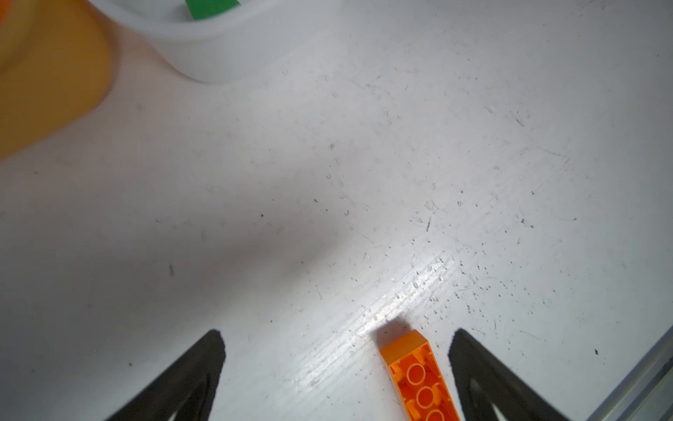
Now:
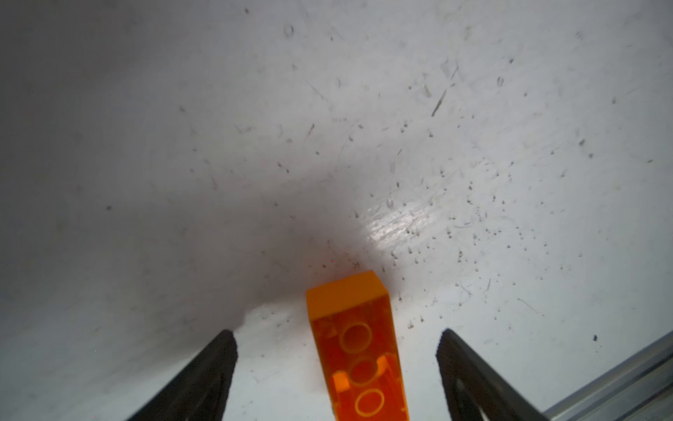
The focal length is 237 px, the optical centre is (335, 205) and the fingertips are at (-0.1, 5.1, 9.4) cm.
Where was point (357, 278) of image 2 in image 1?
[407, 336]
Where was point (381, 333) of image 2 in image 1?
[431, 369]
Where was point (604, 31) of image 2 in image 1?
[509, 161]
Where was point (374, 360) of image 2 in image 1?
[431, 388]
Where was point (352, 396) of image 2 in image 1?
[423, 416]
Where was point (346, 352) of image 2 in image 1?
[412, 384]
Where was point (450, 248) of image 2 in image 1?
[460, 305]
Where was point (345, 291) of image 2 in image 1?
[402, 346]
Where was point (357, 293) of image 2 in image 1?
[410, 345]
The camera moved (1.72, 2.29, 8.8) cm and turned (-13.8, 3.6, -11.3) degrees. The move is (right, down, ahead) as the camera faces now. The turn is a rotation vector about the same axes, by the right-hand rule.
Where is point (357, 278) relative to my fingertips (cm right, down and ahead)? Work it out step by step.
Same point in image 1: (407, 336)
Lens distortion: small
Without the rotation = (407, 336) rotated by (13.8, -3.6, 11.3) degrees = (366, 277)
Shift in x = 366 - 357 = 9 px, too small to triangulate
Depth: about 10.7 cm
Right of the camera: about 1.0 cm
Down from the camera: about 3.1 cm
From the fingertips = (right, down, depth) - fingertips = (1.0, 3.1, 10.7) - (-0.1, 5.1, 9.4) = (1.1, -2.0, 1.3) cm
Between the fingers? no
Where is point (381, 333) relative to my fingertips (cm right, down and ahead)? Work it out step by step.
Same point in image 1: (431, 369)
Lens distortion: small, but non-square pixels can throw off triangulation
Depth: about 9.5 cm
Right of the camera: about 1.9 cm
Down from the camera: about 4.8 cm
From the fingertips = (right, down, depth) - fingertips = (1.9, 4.8, 9.5) - (-0.1, 5.1, 9.4) = (2.0, -0.3, 0.1) cm
Between the fingers? yes
